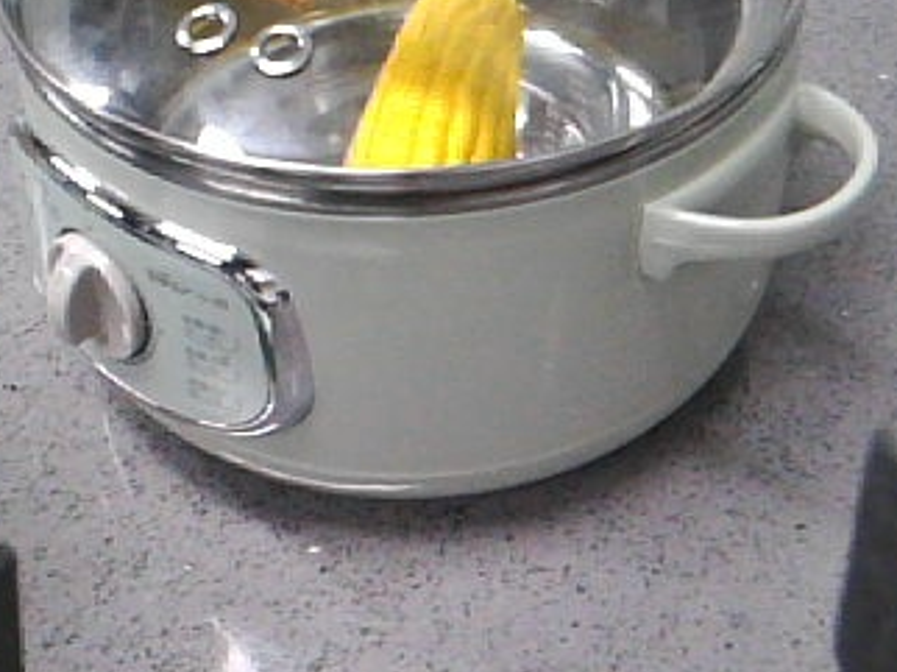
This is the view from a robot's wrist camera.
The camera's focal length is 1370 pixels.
The TCP must translate sideways to align with the corn @ column 449, row 79, by 12mm right.
The TCP must translate sideways to align with the pot @ column 455, row 330, by 11mm right.
The axial distance from the jaws to the corn @ column 449, row 79 is 331mm.
